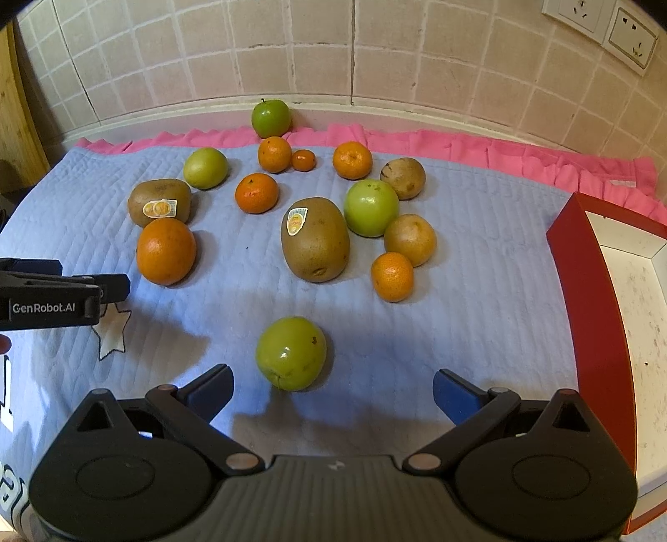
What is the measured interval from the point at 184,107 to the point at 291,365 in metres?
0.41

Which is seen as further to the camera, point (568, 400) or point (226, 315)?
point (226, 315)

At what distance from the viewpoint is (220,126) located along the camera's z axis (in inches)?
14.89

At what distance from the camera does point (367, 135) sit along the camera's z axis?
1.141 feet

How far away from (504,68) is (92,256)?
1.628 ft

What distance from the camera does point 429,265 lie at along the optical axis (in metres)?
0.26

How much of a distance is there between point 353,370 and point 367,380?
0.041 ft

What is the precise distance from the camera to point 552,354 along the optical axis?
22.0 cm

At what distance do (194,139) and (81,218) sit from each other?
0.18 metres

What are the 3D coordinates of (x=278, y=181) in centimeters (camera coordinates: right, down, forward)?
(-6.0, -11.6, 30.6)

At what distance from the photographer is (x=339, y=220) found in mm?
231

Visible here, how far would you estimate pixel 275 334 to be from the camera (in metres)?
0.19

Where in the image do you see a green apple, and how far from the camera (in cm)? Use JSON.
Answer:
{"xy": [290, 354], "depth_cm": 18.7}

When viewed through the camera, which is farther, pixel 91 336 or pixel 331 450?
pixel 91 336

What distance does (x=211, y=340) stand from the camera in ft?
0.74

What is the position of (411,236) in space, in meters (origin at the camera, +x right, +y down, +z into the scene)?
(0.059, -0.044, 0.235)

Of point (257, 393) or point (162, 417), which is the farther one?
point (257, 393)

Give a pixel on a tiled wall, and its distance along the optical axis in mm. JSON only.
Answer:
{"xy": [334, 54], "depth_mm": 288}

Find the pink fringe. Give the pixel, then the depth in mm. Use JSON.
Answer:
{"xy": [458, 146], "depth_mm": 334}

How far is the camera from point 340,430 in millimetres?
196
